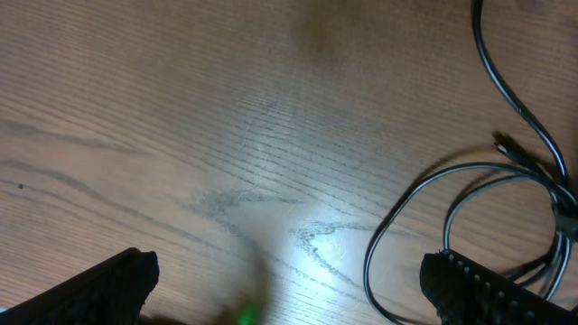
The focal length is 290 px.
How far from the camera would you say the spot at pixel (x=261, y=152) is?
Somewhere near 0.250 m.

Depth comparison between the spot at pixel (x=48, y=280) and the spot at pixel (x=215, y=33): which is farther?
The spot at pixel (x=48, y=280), it's more distant.

Which one's nearer, the spot at pixel (x=201, y=125) or the spot at pixel (x=390, y=42)?
The spot at pixel (x=390, y=42) is nearer.

Let me know the depth of the spot at pixel (x=36, y=41).
About 0.248 m from the camera.

Would you say the spot at pixel (x=405, y=234) sits under 0.54 m away from the camera?
Yes

